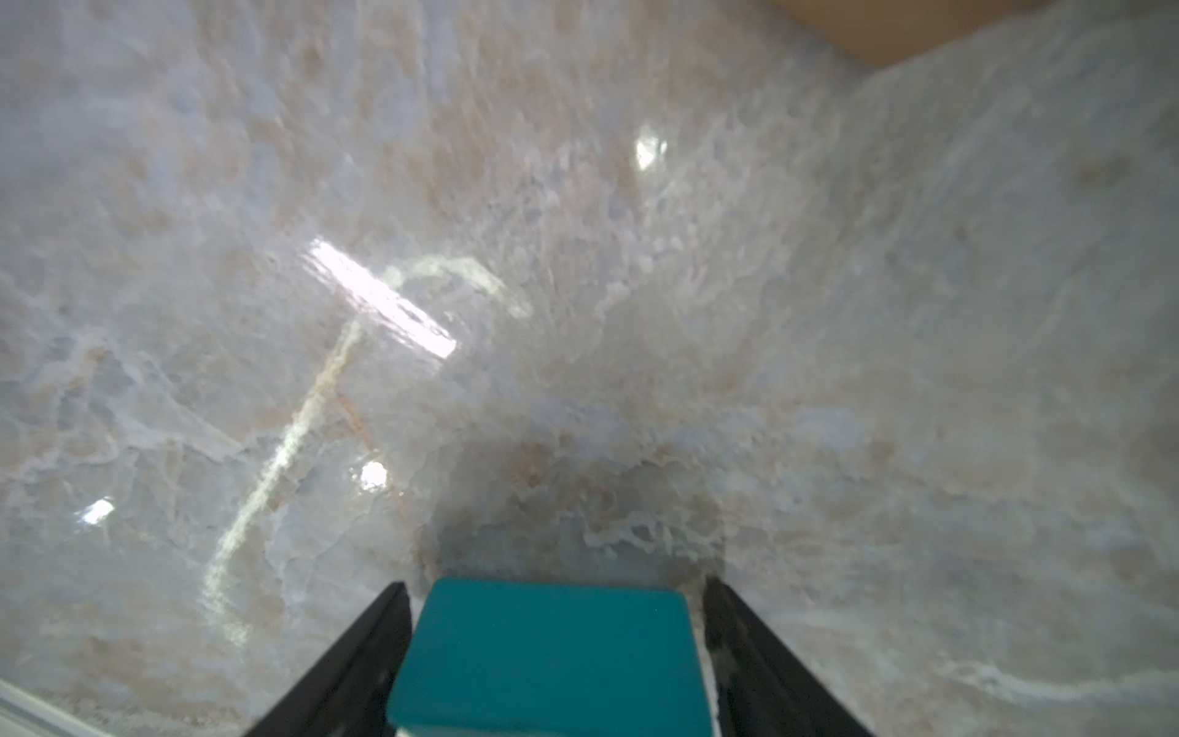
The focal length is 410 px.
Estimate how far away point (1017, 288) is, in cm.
7.1
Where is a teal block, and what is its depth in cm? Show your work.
Location: (525, 658)
Edges: (405, 658), (697, 658)
Size in the image = 697 - 405 = 292 px
Real size ~ 5.7 cm
Distance from the camera = focal length * real size / size in the image = 410 * 5.7 / 292 = 8.0 cm
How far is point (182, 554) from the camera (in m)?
0.104
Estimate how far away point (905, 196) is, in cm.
6.7
